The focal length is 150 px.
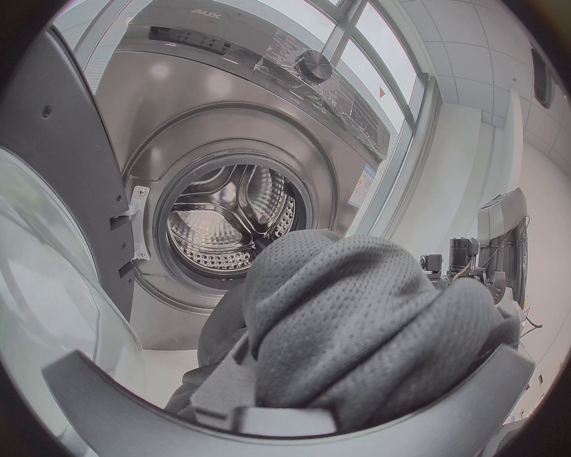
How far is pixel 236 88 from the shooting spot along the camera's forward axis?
0.16m

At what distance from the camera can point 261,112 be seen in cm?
19.7

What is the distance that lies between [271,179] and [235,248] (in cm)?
31.8

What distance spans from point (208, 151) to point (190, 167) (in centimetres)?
3.4

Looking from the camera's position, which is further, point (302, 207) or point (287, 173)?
point (302, 207)

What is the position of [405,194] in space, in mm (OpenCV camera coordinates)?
(1502, -416, 1607)

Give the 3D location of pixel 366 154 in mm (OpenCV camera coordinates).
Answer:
(196, -176, 323)

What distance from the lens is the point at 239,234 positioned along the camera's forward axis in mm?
619

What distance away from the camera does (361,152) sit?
31.2cm

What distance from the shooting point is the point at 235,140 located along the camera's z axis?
205 mm

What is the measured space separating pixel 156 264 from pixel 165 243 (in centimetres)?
5.4

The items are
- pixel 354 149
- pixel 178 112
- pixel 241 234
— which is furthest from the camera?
pixel 241 234

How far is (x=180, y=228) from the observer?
490mm

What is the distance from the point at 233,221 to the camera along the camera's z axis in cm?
57.5

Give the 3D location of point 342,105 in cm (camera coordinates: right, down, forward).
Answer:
(10.6, -22.7, 23.0)

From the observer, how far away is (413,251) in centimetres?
173.3

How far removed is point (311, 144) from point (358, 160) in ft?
0.45

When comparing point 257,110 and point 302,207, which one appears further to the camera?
point 302,207

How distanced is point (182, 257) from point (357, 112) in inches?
19.21

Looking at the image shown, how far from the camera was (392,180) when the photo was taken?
164.1 centimetres

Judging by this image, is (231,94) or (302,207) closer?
(231,94)

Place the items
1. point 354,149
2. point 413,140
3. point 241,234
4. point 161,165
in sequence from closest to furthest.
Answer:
point 161,165
point 354,149
point 241,234
point 413,140

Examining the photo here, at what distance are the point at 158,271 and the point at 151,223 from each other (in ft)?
0.34
